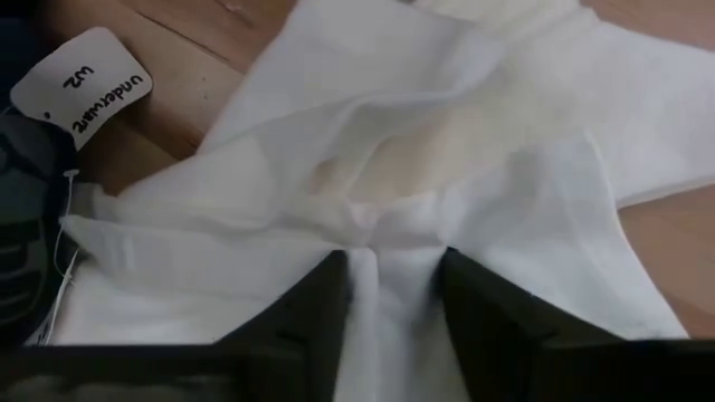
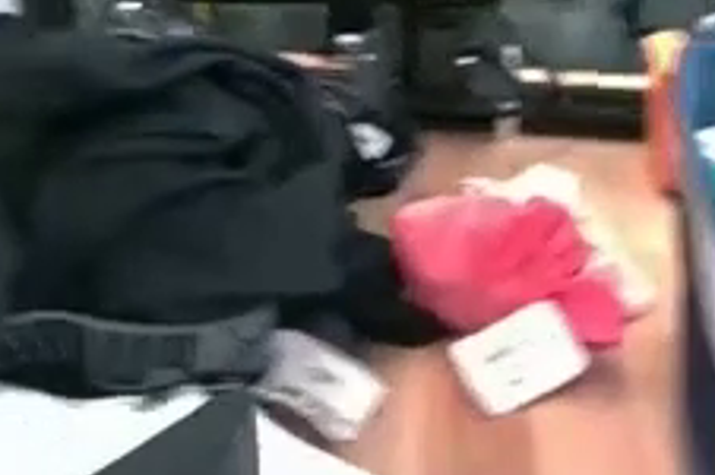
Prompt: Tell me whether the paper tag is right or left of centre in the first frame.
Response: left

